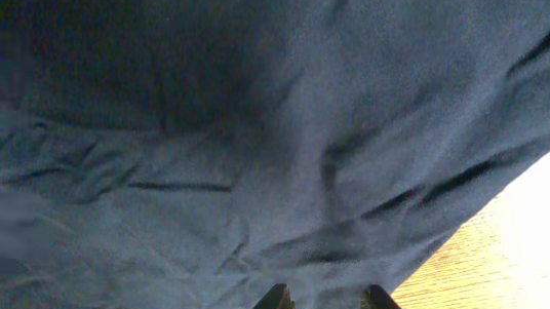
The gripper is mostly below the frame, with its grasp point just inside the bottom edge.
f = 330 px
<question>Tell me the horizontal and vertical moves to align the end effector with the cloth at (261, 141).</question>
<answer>Needs 1.1 in left and 1.0 in up to point at the cloth at (261, 141).</answer>
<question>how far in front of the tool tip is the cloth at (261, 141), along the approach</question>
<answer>2.6 in along the approach axis.</answer>
